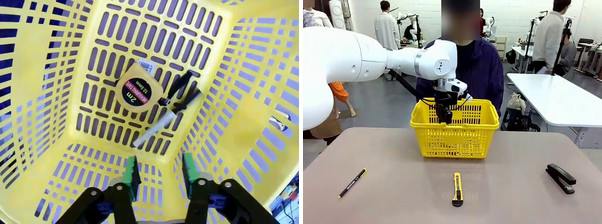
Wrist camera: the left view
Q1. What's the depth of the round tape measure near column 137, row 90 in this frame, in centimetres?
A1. 22.2 cm

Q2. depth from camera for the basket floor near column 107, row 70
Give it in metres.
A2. 0.233 m

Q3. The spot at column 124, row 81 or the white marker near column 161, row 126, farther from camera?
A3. the white marker near column 161, row 126

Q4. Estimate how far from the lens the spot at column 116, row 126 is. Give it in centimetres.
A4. 27.0 cm

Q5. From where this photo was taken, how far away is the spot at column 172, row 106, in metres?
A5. 0.256 m

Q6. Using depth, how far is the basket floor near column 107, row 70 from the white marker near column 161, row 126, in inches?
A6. 4.6 in

